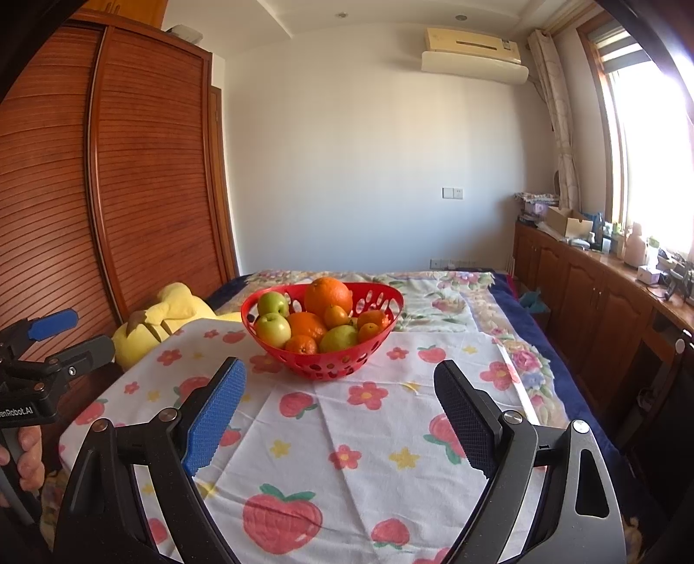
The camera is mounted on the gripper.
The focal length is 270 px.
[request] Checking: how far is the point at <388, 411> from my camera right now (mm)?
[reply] 318
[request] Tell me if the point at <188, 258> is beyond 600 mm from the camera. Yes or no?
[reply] yes
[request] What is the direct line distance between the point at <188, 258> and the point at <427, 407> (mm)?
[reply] 1179
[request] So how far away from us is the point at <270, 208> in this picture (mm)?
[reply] 2250
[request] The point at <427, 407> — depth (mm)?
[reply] 318
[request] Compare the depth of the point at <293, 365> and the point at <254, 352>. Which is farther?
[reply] point at <254, 352>
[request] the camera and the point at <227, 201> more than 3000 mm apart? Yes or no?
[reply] no
